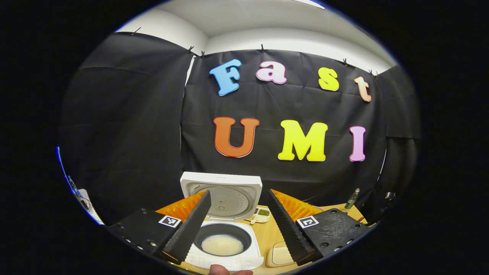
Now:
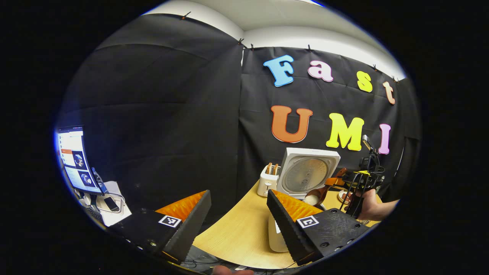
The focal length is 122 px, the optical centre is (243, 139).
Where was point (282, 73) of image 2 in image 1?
[227, 80]
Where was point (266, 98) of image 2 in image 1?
[209, 109]
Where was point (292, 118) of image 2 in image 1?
[236, 130]
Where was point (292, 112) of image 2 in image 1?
[236, 124]
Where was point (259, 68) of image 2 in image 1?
[205, 77]
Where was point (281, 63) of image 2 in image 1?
[227, 69]
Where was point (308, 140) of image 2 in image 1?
[256, 154]
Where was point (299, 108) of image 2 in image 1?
[244, 118]
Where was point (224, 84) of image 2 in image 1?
[165, 98]
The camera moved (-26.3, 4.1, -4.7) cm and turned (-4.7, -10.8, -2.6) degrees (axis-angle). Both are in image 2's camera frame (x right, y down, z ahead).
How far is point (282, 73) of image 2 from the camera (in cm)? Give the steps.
Same point in image 1: (227, 80)
Lens distortion: too large to triangulate
Depth by eye: about 83.2 cm
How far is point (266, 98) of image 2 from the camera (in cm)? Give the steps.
Same point in image 1: (209, 109)
Lens distortion: too large to triangulate
Depth by eye: about 91.1 cm
